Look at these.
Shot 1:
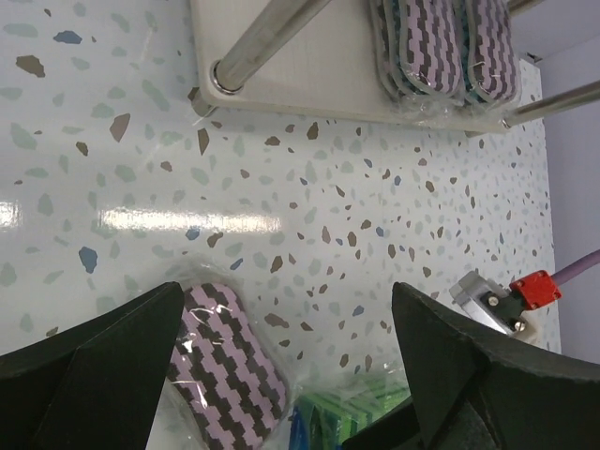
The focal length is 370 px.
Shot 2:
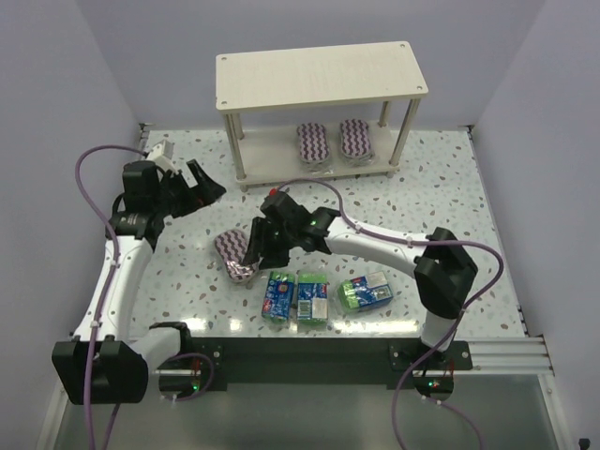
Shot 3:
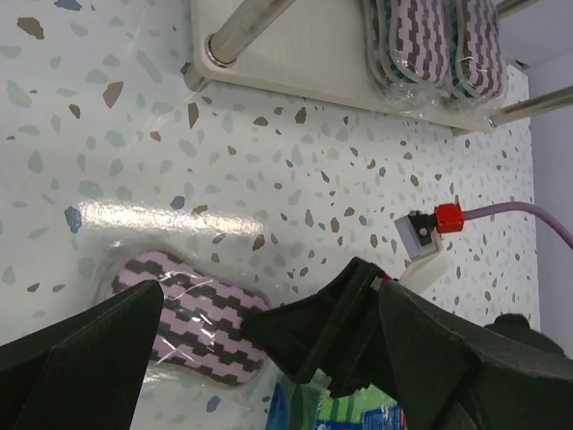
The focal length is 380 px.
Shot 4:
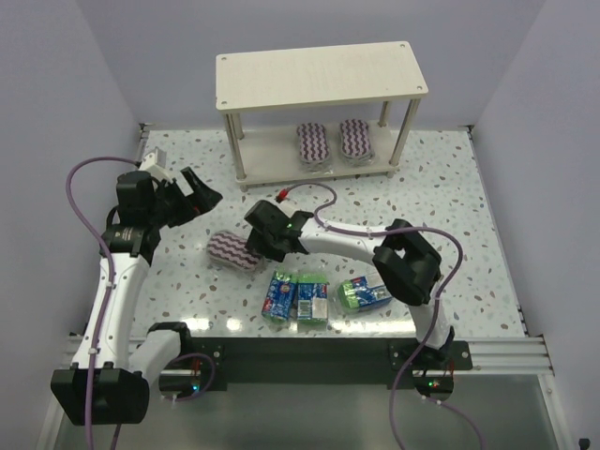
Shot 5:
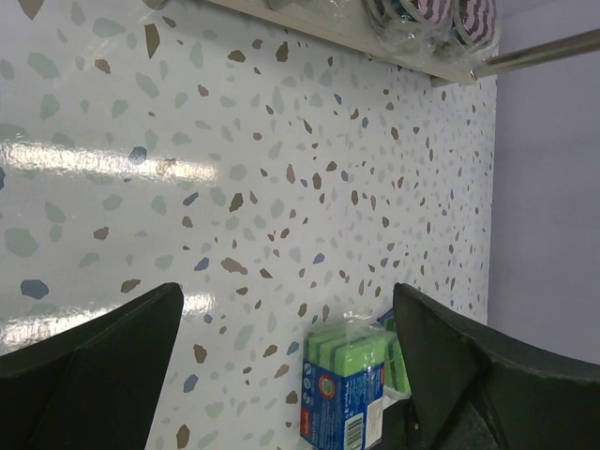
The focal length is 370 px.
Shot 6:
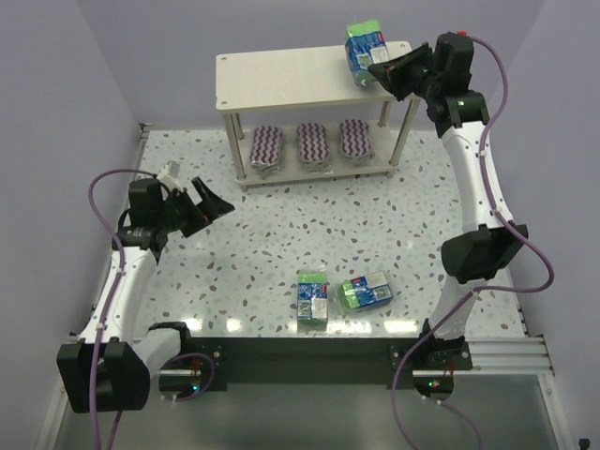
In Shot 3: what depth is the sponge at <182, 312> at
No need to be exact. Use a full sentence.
From the lens, the sponge at <182, 312> is about 29 centimeters away.
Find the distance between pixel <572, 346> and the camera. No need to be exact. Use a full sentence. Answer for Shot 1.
From the lens, pixel <572, 346> is about 76 centimeters away.
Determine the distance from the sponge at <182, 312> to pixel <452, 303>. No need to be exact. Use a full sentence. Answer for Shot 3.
The estimated distance from pixel <452, 303> to the sponge at <182, 312> is 46 centimeters.
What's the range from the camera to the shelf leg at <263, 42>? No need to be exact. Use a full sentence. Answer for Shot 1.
The shelf leg at <263, 42> appears at a camera distance of 24 centimeters.
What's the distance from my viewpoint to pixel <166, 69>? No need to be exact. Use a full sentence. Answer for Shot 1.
The photo places pixel <166, 69> at a depth of 34 centimeters.
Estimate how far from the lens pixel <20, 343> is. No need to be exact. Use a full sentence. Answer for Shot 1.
Pixel <20, 343> sits 27 centimeters from the camera.
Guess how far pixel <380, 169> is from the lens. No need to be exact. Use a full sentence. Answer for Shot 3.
The camera is separated from pixel <380, 169> by 52 centimeters.
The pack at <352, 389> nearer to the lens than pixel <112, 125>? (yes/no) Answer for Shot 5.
no
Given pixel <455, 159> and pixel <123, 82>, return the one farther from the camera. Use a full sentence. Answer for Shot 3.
For pixel <455, 159> versus pixel <123, 82>, the deeper object is pixel <455, 159>.
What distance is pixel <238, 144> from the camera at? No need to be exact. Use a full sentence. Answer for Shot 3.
The depth of pixel <238, 144> is 40 centimeters.
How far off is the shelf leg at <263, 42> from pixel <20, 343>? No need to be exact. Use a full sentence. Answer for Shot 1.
The distance from pixel <20, 343> to the shelf leg at <263, 42> is 28 centimeters.
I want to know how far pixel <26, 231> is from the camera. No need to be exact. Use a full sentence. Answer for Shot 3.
From where the picture was taken, pixel <26, 231> is about 29 centimeters away.
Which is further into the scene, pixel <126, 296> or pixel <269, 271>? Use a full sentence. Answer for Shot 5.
In terms of distance to the camera, between pixel <126, 296> and pixel <269, 271> the larger belongs to pixel <269, 271>.
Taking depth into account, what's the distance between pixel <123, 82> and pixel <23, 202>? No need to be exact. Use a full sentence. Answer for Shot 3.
The actual distance between pixel <123, 82> and pixel <23, 202> is close to 13 centimeters.
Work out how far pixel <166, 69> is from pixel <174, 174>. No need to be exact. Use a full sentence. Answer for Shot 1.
Between pixel <166, 69> and pixel <174, 174>, the distance is 10 centimeters.
